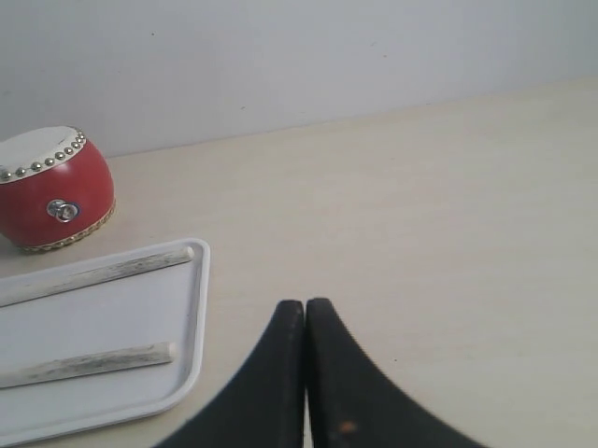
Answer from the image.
The distance from the surface at x=192, y=109 to the drum seen at x=55, y=189 is 0.24 m.
The distance from the camera to the drum seen at x=55, y=189 is 0.48 m.
In camera coordinates, the surface at x=525, y=328 has a depth of 0.32 m.
The surface at x=407, y=237 lies at a distance from the tray seen at x=198, y=309 of about 0.19 m.
